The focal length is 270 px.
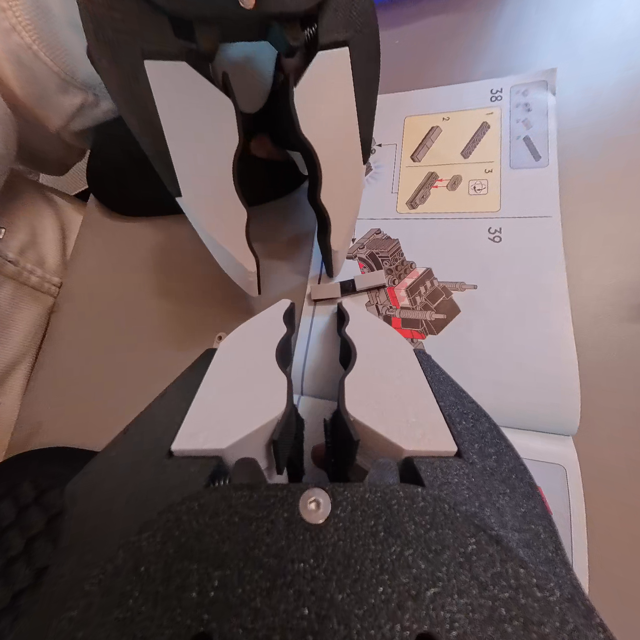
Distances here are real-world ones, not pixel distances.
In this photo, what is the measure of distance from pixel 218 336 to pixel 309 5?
14.8cm

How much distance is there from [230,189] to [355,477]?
139 millimetres

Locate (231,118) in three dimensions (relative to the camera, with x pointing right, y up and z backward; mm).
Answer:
(-33, 75, -100)

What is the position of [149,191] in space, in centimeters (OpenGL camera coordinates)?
(-11.7, 8.9, -18.5)

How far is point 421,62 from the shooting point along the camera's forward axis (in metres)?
0.177

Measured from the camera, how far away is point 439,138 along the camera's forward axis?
161 millimetres

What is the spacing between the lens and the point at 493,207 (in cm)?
14.4

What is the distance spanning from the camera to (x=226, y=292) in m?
0.170

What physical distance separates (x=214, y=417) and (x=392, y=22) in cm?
27.7

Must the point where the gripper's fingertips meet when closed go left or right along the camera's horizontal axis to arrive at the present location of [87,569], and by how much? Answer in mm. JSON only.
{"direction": "left", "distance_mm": 37}

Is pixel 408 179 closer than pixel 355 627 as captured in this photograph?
No

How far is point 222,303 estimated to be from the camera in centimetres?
16.8

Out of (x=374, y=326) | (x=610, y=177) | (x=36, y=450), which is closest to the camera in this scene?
(x=374, y=326)

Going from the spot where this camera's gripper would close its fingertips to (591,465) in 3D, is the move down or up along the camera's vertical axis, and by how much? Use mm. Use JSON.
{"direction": "down", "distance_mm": 68}

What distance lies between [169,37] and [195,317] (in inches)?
4.98

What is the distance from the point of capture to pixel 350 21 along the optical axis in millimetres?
100

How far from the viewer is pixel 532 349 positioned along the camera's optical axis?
0.124 metres

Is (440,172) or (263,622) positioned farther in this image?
(440,172)

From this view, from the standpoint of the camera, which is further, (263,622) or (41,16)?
(41,16)

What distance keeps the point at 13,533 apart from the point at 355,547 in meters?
0.205

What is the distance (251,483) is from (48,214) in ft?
0.883

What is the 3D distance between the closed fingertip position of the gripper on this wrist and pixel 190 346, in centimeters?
8.5

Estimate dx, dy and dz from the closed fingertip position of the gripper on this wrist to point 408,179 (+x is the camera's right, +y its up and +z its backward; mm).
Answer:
(54, 75, -15)

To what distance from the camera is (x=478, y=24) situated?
0.570 ft

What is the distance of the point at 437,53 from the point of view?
176 mm

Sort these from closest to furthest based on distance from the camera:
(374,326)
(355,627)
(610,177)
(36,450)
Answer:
(355,627)
(374,326)
(610,177)
(36,450)

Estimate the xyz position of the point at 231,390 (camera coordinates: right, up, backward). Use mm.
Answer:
(-26, -21, -78)
